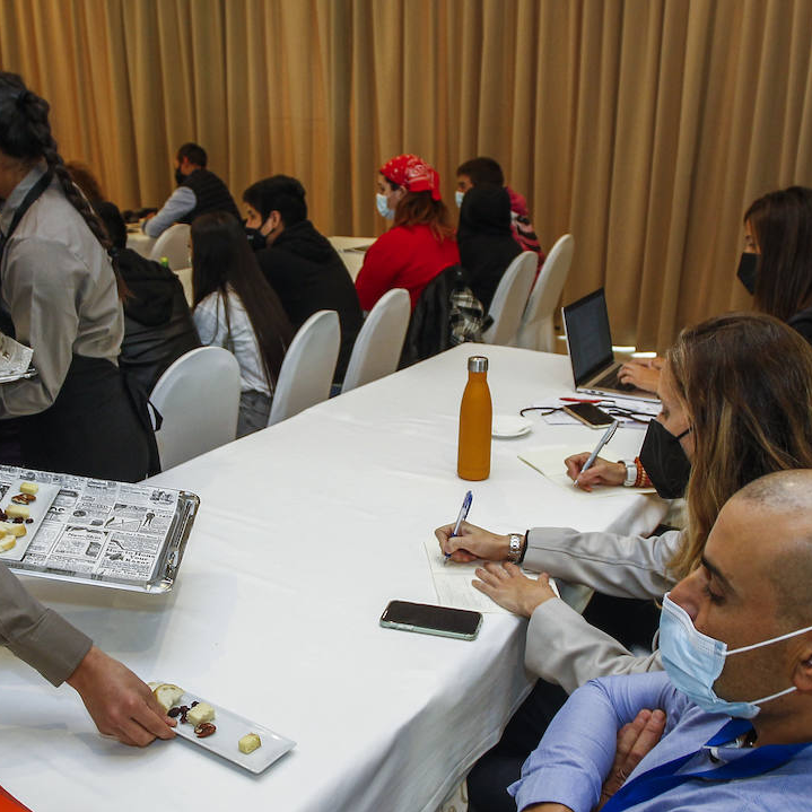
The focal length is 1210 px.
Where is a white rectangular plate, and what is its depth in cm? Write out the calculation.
Position in the image: (232, 735)
Endpoints: (174, 706), (281, 756)
Size in the image = √((281 − 174)² + (756 − 706)²) = 118 px
Actual size ≈ 13.1 cm
Depth = focal length × actual size ÷ size in the image = 1210 × 13.1 ÷ 118 = 134.3 cm
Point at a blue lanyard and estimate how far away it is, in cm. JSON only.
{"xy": [707, 776], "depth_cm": 112.3}
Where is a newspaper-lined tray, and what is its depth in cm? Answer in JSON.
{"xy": [62, 523], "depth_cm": 167.3}
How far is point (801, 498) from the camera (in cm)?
107.0
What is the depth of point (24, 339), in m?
2.11
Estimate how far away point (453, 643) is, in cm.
156.6
